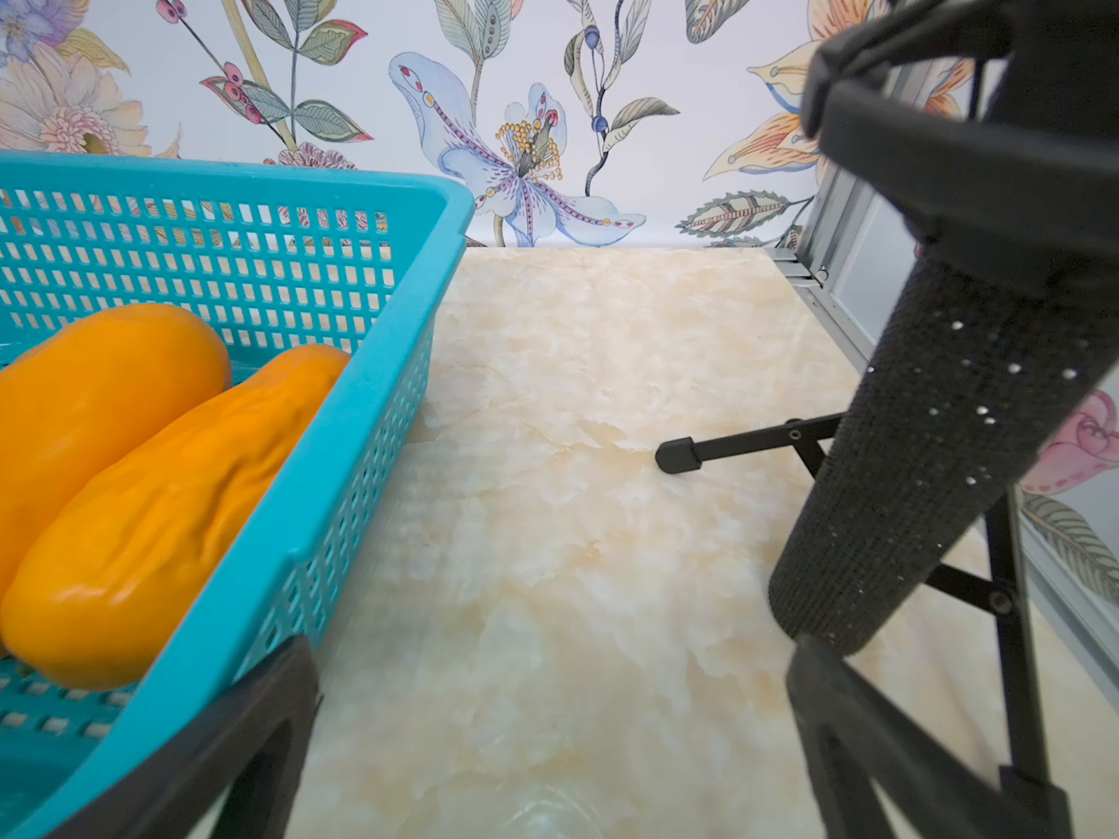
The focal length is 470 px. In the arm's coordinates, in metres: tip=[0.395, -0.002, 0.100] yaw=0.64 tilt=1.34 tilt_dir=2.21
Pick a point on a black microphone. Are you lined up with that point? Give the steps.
Black microphone: at (919, 472)
Where the gripper would land, going straight down: (553, 793)
Error right in the picture: about 0.098 m
Error up in the picture: about 0.048 m
Picture right, in the arm's axes = (cos(yaw), sin(yaw)) = (cos(0.64), sin(0.64)) = (0.802, 0.597)
Picture up, in the arm's axes = (-sin(yaw), cos(yaw)) = (-0.597, 0.802)
Move = error right * picture right + error up * picture up = 0.098 * (0.802, 0.597) + 0.048 * (-0.597, 0.802) = (0.050, 0.097) m
Target = tip + move = (0.395, -0.002) + (0.050, 0.097) = (0.445, 0.095) m
Length of the move = sqrt(0.050^2 + 0.097^2) = 0.109 m
Lined up (within 0.02 m)? 0.109 >= 0.02, so no
